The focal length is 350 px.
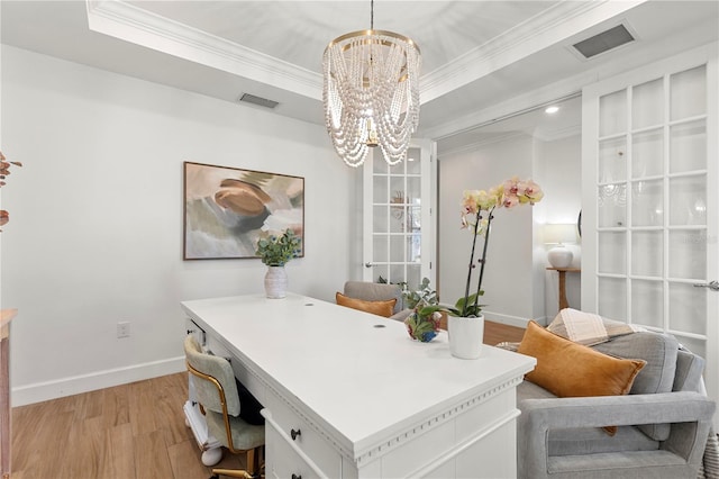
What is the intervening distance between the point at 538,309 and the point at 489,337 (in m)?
1.00

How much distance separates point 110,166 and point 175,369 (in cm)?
176

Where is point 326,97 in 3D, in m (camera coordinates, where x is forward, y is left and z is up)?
(2.09, 0.20, 0.85)

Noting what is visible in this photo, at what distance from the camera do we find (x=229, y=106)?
3.32 m

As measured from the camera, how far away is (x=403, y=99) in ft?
6.99

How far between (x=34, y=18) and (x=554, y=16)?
3267mm

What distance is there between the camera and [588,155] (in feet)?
8.74

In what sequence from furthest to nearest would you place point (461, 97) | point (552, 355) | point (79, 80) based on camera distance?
point (461, 97), point (79, 80), point (552, 355)

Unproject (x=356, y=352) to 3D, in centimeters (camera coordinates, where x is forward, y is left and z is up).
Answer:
(125, 1, -41)

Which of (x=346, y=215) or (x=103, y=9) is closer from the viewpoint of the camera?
(x=103, y=9)

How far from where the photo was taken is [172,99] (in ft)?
9.89

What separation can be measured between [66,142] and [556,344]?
3488mm

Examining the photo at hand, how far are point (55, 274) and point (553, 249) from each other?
514 centimetres

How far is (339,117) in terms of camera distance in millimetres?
2090

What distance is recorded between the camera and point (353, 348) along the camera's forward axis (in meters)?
1.31

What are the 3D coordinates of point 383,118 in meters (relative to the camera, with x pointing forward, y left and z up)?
(1.93, -0.13, 0.67)

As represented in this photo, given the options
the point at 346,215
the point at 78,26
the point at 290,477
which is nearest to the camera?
the point at 290,477

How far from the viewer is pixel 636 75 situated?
2.41 meters

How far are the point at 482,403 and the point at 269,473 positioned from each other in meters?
0.71

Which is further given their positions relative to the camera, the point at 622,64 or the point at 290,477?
the point at 622,64

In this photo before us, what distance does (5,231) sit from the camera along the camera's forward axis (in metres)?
2.35

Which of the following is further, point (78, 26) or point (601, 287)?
point (601, 287)

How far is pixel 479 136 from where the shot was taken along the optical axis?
4898 mm
